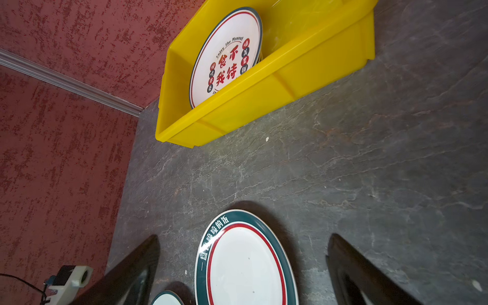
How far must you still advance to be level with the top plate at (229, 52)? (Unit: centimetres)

31.8cm.

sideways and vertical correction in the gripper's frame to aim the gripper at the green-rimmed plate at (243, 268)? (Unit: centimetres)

0.2cm right, then 17.0cm down.

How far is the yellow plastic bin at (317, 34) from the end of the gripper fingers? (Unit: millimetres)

177mm.

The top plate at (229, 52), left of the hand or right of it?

Left.

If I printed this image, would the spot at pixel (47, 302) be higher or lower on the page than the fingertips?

Lower.

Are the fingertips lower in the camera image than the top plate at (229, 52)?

Yes.

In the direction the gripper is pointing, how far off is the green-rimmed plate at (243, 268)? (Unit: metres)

0.089m.

